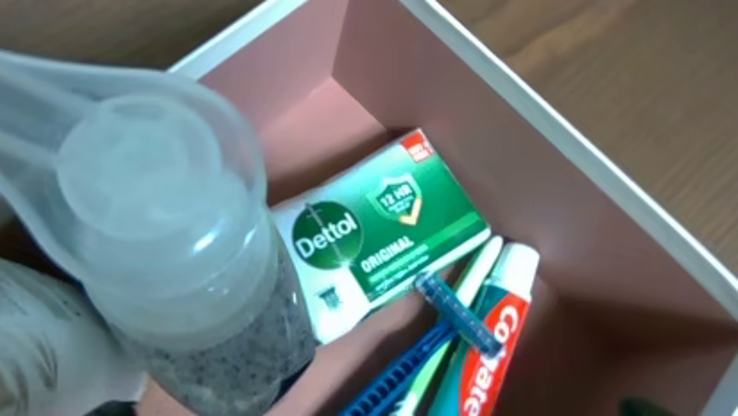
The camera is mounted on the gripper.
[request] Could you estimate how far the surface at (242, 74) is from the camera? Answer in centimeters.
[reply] It's about 20.3 cm away.
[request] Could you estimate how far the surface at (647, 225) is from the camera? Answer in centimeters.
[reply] It's about 19.0 cm away.
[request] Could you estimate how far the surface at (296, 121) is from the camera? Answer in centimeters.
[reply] It's about 27.2 cm away.
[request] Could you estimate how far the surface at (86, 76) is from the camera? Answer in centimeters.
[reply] It's about 8.5 cm away.
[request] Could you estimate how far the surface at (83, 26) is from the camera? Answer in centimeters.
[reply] It's about 27.1 cm away.
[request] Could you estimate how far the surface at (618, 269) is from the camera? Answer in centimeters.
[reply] It's about 21.7 cm away.
